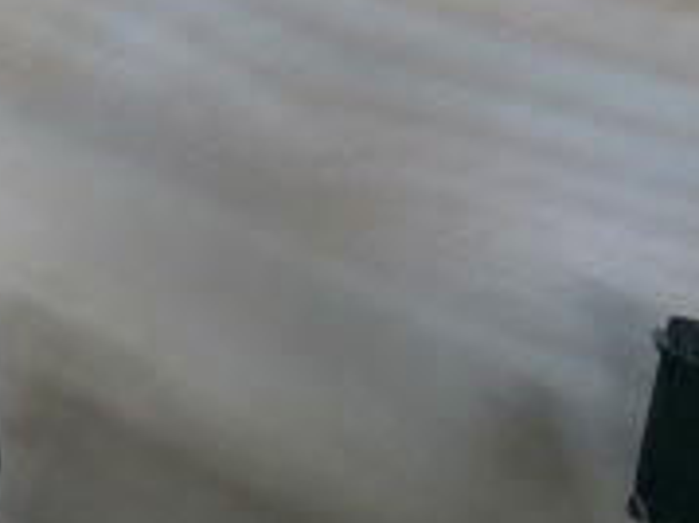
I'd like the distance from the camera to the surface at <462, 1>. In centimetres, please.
The camera is separated from the surface at <462, 1> by 12.5 cm.

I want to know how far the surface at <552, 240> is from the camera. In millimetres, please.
In camera coordinates, the surface at <552, 240> has a depth of 119 mm.

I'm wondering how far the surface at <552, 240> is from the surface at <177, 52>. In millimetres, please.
Straight-line distance, the surface at <177, 52> to the surface at <552, 240>: 57 mm.

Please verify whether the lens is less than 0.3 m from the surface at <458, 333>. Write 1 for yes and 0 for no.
1

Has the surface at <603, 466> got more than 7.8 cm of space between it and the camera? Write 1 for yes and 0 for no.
1

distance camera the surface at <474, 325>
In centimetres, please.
Seen from the camera, the surface at <474, 325> lies at a depth of 11.4 cm.

